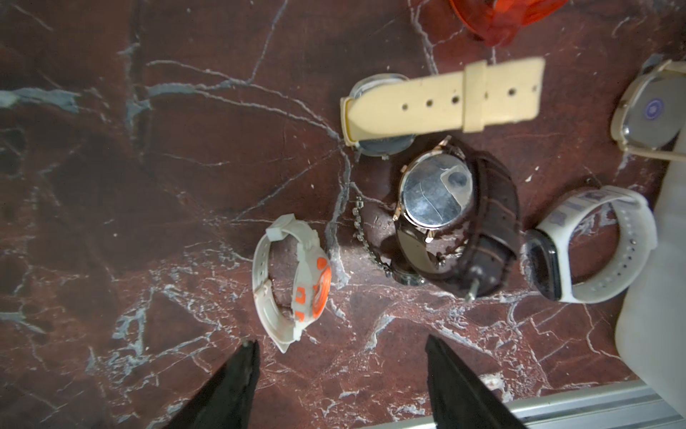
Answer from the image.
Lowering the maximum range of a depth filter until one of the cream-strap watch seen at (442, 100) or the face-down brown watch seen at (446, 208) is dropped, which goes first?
the face-down brown watch
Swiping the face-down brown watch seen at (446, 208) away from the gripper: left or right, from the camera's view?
right
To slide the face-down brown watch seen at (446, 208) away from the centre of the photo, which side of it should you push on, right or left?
left
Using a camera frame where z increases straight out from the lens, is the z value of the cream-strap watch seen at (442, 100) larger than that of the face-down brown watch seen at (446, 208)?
no
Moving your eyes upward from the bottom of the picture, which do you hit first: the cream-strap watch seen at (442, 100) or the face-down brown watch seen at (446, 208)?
the face-down brown watch
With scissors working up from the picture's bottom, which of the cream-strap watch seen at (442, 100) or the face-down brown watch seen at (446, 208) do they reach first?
the face-down brown watch
